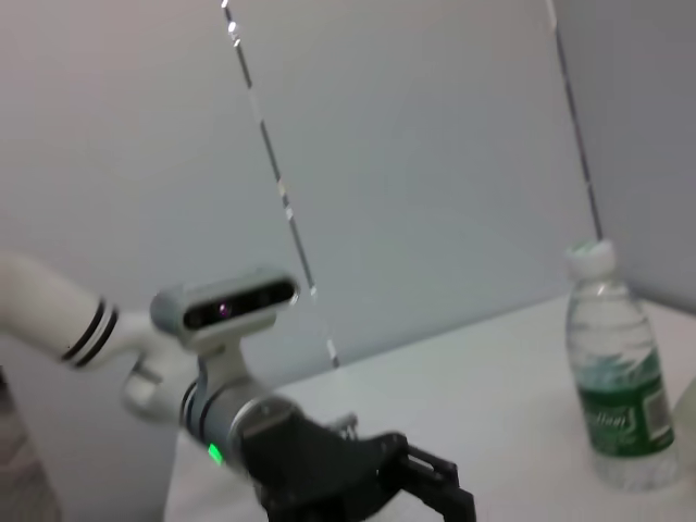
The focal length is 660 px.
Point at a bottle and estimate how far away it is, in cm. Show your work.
Pixel: (610, 382)
Opposite edges: (591, 242), (640, 490)
Apparent size = sqrt((640 - 591)^2 + (490 - 242)^2) = 253 px
Real size ≈ 17.7 cm
Depth = focal length * real size / apparent size = 660 * 17.7 / 253 = 46.2 cm
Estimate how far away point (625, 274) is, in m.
0.885
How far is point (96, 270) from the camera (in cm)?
80.7
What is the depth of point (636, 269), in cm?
85.6
